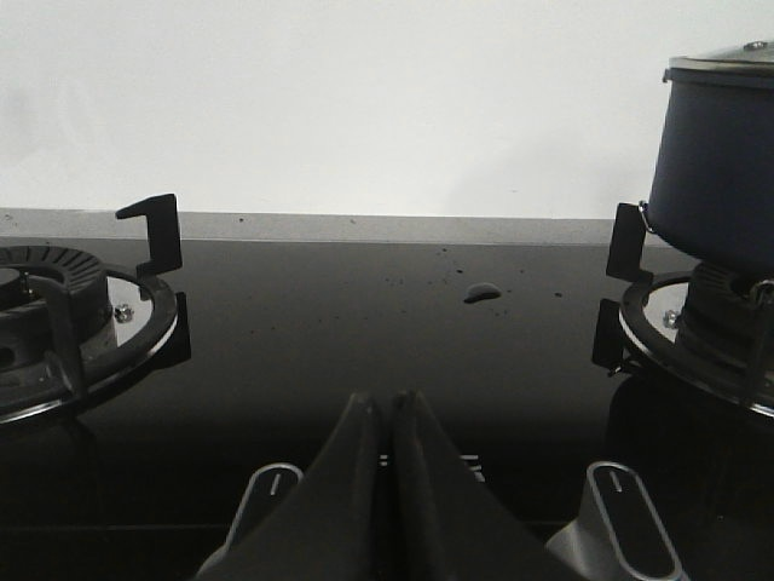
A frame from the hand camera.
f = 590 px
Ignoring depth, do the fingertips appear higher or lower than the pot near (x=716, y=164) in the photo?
Lower
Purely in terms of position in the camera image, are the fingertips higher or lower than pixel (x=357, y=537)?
Higher
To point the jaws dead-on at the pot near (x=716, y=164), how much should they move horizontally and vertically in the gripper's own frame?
0.154 meters to the right; 0.019 meters up
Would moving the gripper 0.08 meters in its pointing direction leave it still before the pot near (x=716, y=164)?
Yes
